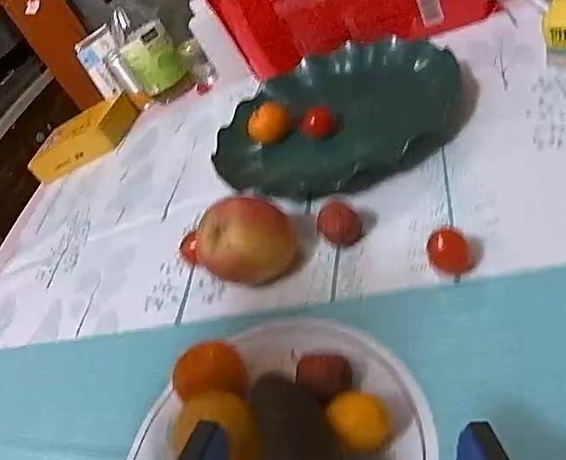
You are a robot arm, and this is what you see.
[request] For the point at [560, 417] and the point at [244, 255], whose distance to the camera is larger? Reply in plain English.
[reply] Between the point at [560, 417] and the point at [244, 255], the object deeper in the scene is the point at [244, 255].
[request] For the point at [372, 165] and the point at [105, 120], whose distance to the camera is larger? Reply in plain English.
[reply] Between the point at [372, 165] and the point at [105, 120], the object deeper in the scene is the point at [105, 120].
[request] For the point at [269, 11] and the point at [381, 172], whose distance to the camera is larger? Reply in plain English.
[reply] Between the point at [269, 11] and the point at [381, 172], the object deeper in the scene is the point at [269, 11].
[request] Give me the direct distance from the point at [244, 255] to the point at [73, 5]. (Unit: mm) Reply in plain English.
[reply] A string stretched from the point at [244, 255] to the point at [73, 5] would measure 690 millimetres.
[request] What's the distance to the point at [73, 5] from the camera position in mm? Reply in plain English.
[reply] The point at [73, 5] lies at roughly 755 millimetres from the camera.
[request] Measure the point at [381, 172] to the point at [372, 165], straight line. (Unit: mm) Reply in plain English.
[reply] Between the point at [381, 172] and the point at [372, 165], the distance is 28 millimetres.
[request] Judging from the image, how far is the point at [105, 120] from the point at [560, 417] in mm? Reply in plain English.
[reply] Straight-line distance, the point at [105, 120] to the point at [560, 417]: 695 millimetres.
